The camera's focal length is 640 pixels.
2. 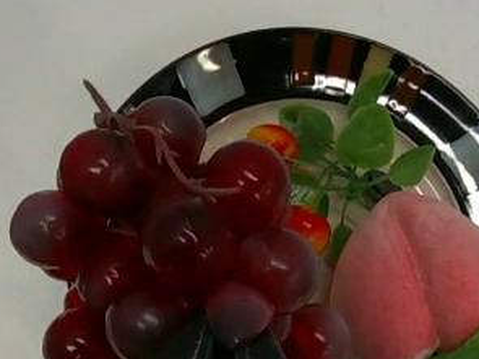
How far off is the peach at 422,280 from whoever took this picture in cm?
23.8cm
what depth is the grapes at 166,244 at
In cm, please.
13.4cm
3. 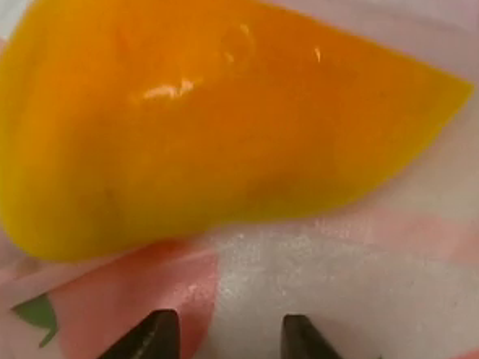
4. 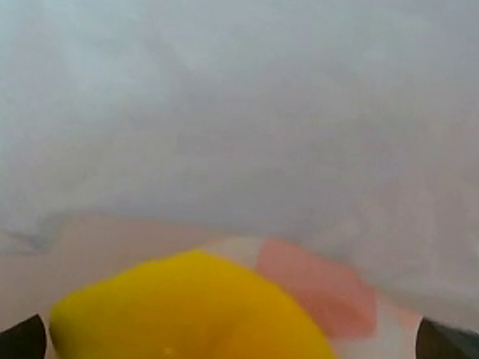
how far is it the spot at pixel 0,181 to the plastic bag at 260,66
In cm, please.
9.1cm
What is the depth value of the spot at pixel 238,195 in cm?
19.5cm
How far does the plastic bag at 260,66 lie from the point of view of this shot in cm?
21.4cm
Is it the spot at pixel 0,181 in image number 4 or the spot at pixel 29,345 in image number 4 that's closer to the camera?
The spot at pixel 29,345 in image number 4
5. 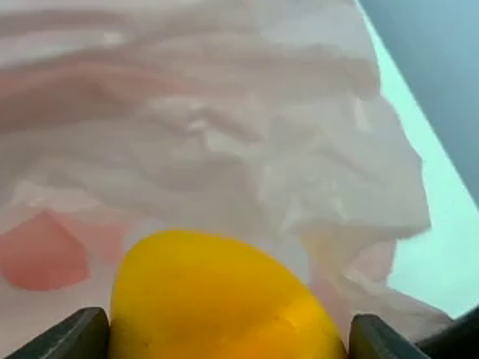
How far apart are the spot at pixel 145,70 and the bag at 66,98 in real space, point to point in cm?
5.9cm
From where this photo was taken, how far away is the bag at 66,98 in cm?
36.3cm
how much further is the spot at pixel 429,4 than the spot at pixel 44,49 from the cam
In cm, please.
16.4cm
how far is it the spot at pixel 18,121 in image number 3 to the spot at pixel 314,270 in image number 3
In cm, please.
7.6cm
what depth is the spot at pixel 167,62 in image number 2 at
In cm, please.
33.7cm
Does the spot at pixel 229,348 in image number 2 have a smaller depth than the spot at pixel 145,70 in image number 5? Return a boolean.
True
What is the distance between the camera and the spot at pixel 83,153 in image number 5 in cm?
34.9cm
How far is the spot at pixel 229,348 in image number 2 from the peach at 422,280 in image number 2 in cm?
13.5cm
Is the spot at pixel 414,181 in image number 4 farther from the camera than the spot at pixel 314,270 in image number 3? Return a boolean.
True
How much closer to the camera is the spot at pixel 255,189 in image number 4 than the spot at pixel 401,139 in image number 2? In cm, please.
12.8cm
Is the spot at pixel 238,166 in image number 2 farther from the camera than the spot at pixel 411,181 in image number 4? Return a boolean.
False
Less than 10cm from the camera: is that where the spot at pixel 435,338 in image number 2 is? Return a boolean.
False
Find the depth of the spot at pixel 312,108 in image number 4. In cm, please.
21.6cm
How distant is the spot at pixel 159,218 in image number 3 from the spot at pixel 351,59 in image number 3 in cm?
6.0cm
